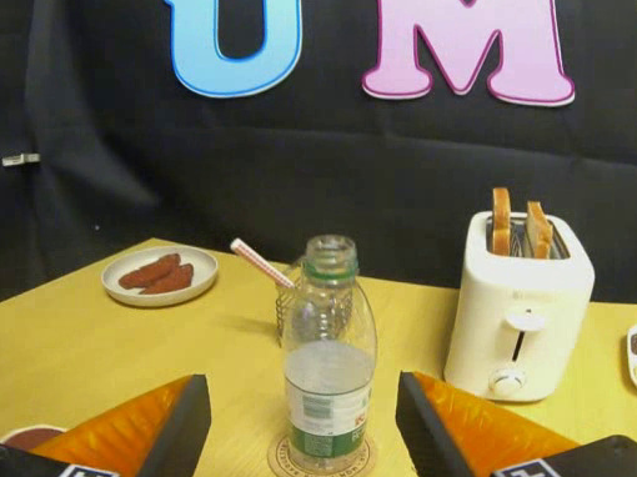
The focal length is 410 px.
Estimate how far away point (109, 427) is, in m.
0.10
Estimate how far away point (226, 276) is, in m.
0.68
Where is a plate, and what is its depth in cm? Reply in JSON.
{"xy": [191, 256], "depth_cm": 73.2}
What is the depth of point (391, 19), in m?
0.58
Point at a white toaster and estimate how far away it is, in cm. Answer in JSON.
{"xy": [525, 294], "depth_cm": 28.9}
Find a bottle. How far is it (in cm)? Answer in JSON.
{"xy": [330, 334], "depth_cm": 21.5}
